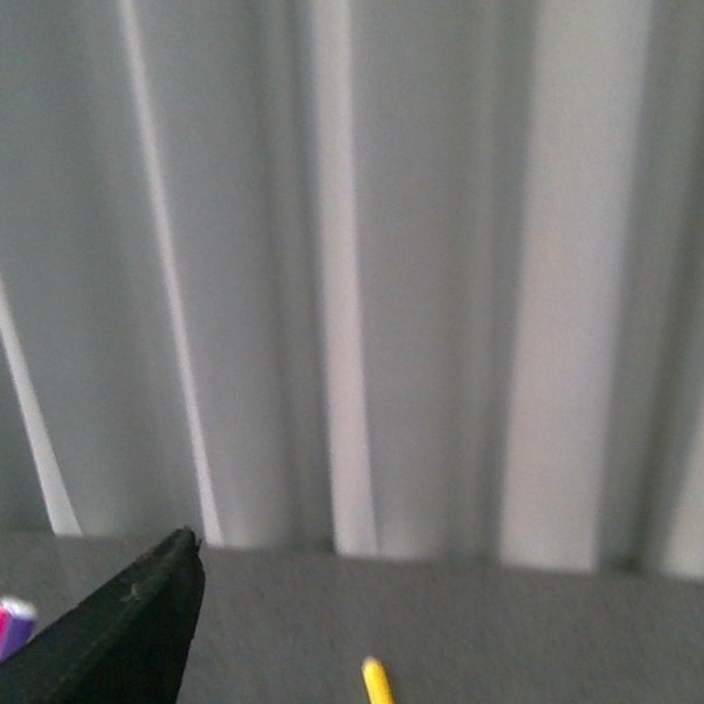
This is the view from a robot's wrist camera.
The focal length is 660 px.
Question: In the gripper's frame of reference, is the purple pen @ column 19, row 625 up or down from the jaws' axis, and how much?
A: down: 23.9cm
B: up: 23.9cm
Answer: A: down: 23.9cm

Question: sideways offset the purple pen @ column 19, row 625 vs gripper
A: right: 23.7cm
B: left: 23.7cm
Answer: B: left: 23.7cm

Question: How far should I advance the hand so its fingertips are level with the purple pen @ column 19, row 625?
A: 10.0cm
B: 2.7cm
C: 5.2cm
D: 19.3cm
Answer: D: 19.3cm

